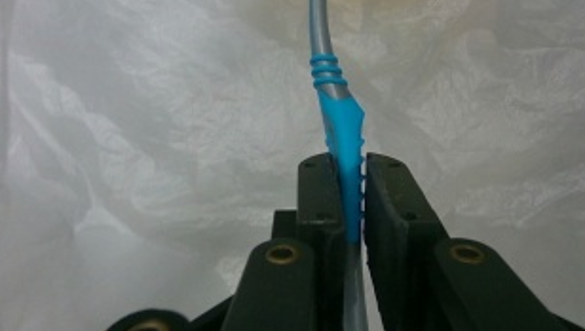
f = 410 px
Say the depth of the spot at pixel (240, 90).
21.1 cm.
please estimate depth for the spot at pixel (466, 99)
20.4 cm.
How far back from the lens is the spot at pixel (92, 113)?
21.0 cm.
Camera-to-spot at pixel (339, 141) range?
8.9 cm.
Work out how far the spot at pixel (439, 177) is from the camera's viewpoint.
19.0 cm.
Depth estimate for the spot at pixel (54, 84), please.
21.9 cm.
